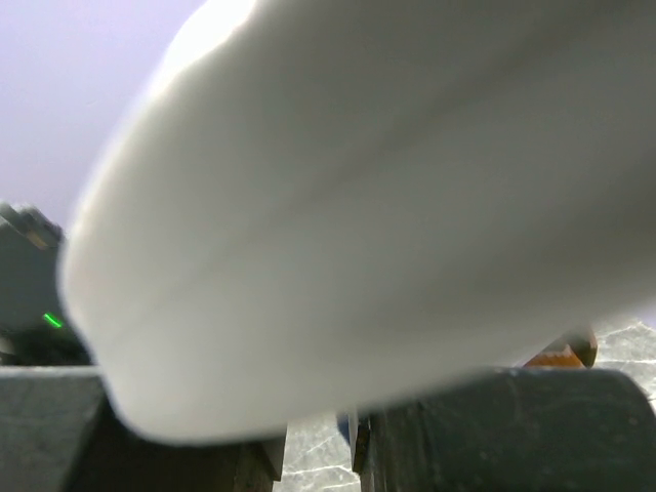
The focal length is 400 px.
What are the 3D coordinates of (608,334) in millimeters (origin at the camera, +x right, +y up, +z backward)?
(394, -131, -577)

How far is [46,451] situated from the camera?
0.03m

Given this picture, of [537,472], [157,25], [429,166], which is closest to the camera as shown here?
[537,472]

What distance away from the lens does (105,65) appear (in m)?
0.67

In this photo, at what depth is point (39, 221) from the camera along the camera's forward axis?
11.05 inches

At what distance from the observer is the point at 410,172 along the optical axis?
50 mm

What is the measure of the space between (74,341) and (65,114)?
1.950 ft

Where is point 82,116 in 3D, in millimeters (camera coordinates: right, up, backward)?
(-441, 222, -693)

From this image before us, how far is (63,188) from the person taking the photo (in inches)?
28.85

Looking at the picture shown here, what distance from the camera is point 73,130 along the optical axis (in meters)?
0.70

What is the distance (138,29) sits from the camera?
0.66 m

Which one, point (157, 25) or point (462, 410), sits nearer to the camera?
point (462, 410)

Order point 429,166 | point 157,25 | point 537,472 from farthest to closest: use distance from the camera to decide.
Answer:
point 157,25
point 429,166
point 537,472

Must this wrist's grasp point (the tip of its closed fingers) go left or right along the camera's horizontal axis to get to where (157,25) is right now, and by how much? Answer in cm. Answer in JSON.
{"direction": "left", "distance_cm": 29.0}

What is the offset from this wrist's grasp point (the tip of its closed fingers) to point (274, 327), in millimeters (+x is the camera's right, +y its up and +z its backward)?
(-3, 8, 98)

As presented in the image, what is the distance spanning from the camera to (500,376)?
34 millimetres

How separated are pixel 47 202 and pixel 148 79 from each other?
0.986 feet

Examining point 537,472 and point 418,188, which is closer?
point 537,472

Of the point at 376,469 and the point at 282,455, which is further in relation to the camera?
the point at 282,455

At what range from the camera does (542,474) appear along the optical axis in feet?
0.09

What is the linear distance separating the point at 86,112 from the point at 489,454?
83.4 centimetres

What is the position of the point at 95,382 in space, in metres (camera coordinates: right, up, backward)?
(-0.020, -0.012, -0.033)

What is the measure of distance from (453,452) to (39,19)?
859 mm

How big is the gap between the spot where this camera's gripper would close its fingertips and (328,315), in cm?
9.9

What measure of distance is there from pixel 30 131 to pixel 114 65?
0.627ft
